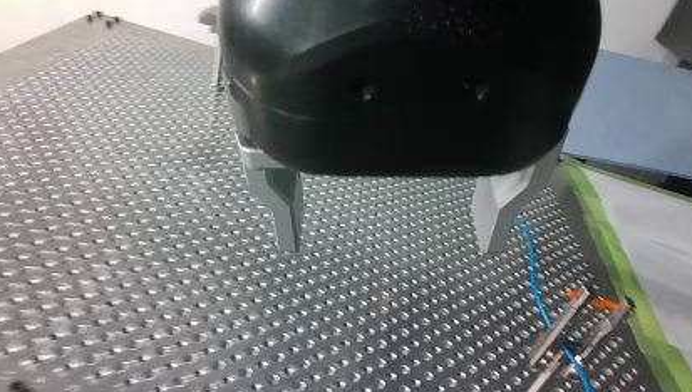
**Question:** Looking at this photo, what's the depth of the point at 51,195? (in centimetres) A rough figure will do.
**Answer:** 46 centimetres.

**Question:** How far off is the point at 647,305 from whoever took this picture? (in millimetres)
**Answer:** 578 millimetres.

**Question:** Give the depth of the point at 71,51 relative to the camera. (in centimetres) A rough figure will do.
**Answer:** 72 centimetres.

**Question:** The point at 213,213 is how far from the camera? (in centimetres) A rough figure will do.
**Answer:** 51 centimetres.

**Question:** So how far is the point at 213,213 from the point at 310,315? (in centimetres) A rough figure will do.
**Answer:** 15 centimetres.

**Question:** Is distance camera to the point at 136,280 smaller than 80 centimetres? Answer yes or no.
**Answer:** Yes.

